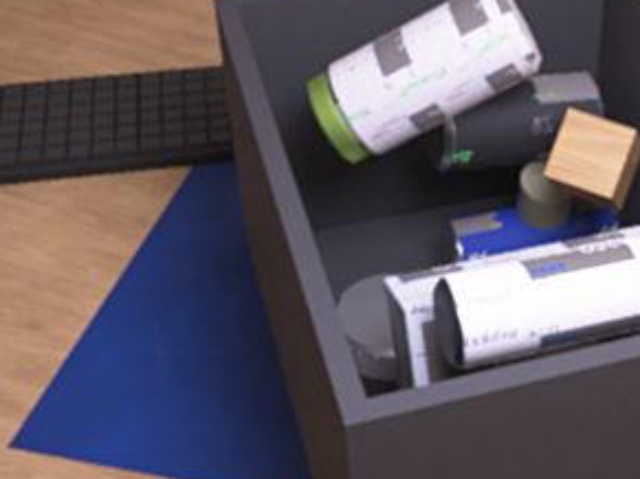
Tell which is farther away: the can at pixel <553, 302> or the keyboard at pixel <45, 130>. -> the keyboard
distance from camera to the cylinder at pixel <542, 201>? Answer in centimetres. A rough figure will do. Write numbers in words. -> ninety-six centimetres
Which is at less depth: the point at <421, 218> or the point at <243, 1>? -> the point at <243, 1>
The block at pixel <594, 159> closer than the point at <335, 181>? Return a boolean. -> true
